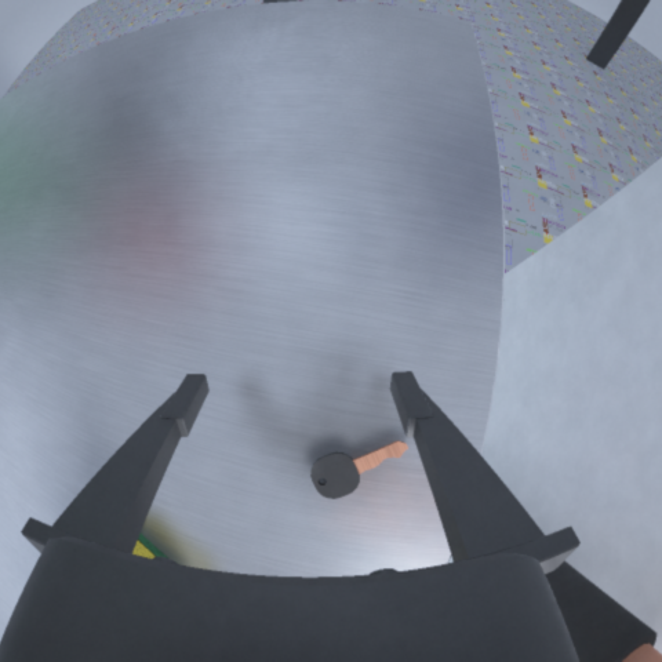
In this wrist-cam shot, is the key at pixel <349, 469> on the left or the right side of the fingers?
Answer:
right
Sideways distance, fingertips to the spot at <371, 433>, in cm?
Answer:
right by 3.2cm
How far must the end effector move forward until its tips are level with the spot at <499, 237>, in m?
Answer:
0.056m
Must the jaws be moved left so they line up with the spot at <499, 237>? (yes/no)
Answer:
no
